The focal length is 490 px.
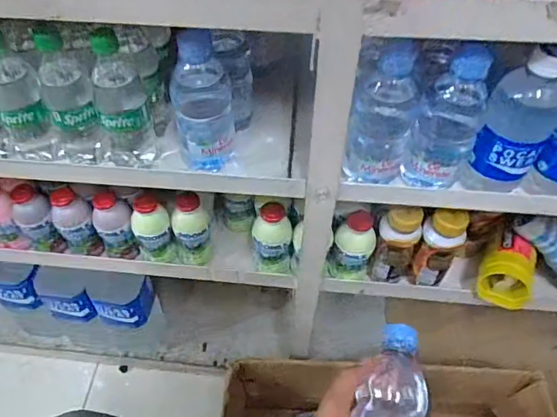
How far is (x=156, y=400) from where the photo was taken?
3.829ft

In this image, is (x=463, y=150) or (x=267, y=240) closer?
(x=463, y=150)

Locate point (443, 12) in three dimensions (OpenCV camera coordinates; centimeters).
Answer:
(12.2, -14.6, 37.1)

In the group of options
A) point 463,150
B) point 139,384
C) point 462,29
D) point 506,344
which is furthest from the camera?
point 139,384

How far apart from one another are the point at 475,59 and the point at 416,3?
0.091m

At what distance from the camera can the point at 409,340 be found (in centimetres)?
46.4

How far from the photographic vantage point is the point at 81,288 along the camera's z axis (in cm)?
80.8

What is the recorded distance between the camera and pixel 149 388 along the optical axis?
1.166 meters

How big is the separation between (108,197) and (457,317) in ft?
2.628

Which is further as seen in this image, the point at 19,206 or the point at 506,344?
the point at 506,344

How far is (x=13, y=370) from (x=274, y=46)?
2.999 feet

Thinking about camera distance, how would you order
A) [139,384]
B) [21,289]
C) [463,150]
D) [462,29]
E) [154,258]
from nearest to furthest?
[462,29]
[463,150]
[154,258]
[21,289]
[139,384]

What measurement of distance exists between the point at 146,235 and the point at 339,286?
275 millimetres

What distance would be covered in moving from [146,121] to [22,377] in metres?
0.825

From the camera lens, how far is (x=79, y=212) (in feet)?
2.086

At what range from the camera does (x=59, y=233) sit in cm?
65.1

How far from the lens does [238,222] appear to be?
2.353 ft

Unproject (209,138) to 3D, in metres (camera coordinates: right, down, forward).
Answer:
(-0.076, -0.077, 0.532)

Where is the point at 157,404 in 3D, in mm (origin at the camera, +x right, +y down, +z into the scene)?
(-293, 475, 1165)

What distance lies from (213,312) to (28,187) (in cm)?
50.1

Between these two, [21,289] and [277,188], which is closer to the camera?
[277,188]

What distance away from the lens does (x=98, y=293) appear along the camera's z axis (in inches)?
31.98

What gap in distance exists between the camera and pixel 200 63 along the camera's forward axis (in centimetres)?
45.8
